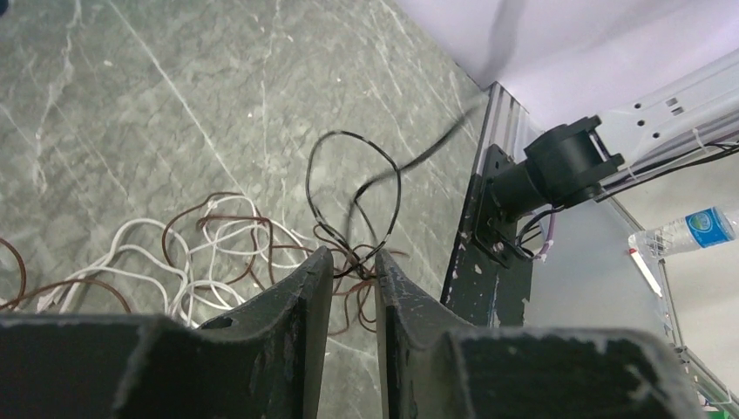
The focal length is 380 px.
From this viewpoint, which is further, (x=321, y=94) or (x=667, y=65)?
(x=667, y=65)

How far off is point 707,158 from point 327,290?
766 mm

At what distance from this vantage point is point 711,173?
0.863 m

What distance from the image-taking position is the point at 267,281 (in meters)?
0.280

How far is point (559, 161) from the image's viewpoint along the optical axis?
40.8cm

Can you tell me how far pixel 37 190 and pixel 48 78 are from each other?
0.084 metres

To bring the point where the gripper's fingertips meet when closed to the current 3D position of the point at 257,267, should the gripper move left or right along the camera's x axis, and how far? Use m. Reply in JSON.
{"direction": "left", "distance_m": 0.077}

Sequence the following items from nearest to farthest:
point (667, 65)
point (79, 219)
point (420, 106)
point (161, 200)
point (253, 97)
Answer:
1. point (79, 219)
2. point (161, 200)
3. point (253, 97)
4. point (420, 106)
5. point (667, 65)

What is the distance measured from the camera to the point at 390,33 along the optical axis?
21.33 inches

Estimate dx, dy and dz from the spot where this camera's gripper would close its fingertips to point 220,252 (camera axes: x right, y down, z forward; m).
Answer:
(-0.100, 0.012, 0.119)

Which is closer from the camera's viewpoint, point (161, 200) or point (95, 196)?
point (95, 196)

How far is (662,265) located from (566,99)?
18.80 inches

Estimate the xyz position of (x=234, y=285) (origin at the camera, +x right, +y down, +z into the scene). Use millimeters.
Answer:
(-94, 52, 264)

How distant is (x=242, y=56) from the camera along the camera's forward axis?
1.175 feet

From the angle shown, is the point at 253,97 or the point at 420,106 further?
the point at 420,106

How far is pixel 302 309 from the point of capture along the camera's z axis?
0.088m

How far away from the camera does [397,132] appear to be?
1.480 feet

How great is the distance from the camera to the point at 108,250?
0.229 meters

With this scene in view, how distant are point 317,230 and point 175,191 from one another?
115 mm

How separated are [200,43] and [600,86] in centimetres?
63.0

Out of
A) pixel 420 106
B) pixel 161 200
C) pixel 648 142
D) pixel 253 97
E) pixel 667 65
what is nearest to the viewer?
pixel 161 200

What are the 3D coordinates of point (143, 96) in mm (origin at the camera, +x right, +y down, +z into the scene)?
(-171, -88, 283)

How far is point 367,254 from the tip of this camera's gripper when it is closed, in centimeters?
19.9

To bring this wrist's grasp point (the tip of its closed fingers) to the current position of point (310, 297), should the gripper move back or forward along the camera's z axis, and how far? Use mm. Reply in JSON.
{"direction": "back", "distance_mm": 53}

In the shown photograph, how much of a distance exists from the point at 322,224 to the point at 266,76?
159 mm

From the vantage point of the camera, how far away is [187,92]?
0.307m

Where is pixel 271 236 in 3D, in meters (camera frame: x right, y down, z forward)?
(-0.077, 0.020, 0.297)
